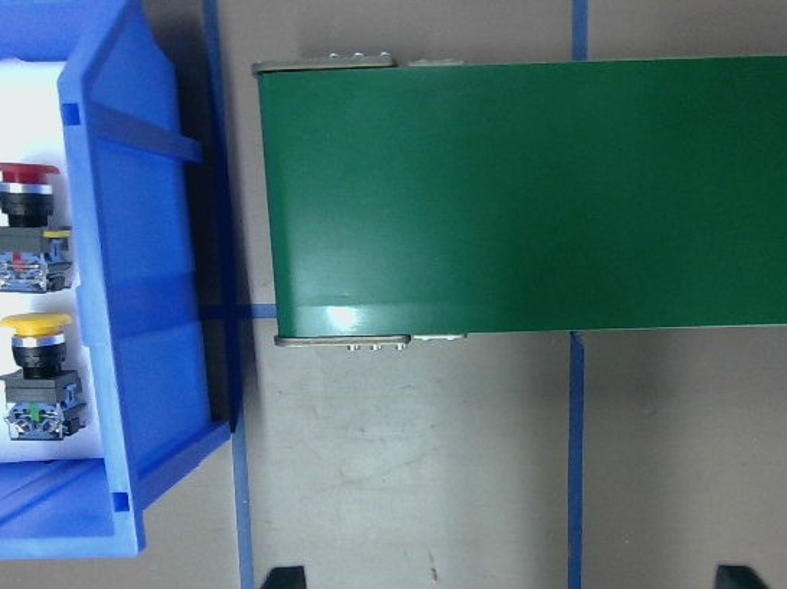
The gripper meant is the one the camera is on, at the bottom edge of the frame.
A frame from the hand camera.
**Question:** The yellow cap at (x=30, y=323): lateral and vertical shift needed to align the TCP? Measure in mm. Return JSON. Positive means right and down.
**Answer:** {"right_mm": -281, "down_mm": -39}

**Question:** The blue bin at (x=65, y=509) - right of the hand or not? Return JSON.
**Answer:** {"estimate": false}

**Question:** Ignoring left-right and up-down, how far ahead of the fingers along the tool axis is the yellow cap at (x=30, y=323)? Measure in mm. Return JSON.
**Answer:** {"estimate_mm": 254}

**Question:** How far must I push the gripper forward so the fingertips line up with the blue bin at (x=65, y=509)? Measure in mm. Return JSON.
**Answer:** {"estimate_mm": 206}

